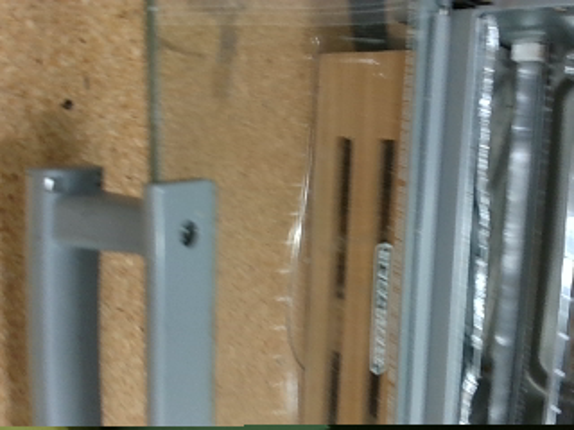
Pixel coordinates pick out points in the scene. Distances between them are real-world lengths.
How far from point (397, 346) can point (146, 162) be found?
0.149 metres

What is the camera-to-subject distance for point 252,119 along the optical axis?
25.8cm

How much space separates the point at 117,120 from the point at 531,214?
0.947ft

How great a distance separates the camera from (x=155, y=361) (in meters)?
0.138

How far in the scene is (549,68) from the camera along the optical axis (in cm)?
34.4

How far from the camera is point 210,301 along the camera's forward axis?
0.497 feet

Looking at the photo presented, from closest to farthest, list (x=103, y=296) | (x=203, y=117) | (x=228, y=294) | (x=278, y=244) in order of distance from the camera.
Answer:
(x=103, y=296) → (x=203, y=117) → (x=228, y=294) → (x=278, y=244)

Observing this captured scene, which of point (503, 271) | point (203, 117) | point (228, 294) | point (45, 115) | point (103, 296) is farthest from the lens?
point (503, 271)

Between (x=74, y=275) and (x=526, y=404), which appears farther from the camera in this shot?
(x=526, y=404)

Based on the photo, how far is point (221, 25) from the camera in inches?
9.26

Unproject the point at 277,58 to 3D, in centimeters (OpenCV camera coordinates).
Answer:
(-0.9, -7.6, 26.9)

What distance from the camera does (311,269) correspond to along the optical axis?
1.029ft

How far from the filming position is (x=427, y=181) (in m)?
0.265

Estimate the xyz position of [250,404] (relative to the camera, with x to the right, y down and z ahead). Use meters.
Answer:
(-0.023, 0.098, 0.283)

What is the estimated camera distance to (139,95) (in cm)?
20.3

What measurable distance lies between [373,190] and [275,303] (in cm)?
8.0

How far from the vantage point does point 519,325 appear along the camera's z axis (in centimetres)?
38.7

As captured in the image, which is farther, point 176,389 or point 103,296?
point 103,296

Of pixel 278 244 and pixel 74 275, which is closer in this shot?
pixel 74 275

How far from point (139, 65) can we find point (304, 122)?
112 millimetres

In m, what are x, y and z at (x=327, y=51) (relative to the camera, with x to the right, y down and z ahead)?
(0.018, -0.089, 0.304)

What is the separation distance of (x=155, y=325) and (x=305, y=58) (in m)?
0.191

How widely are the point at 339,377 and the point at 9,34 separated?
9.28 inches
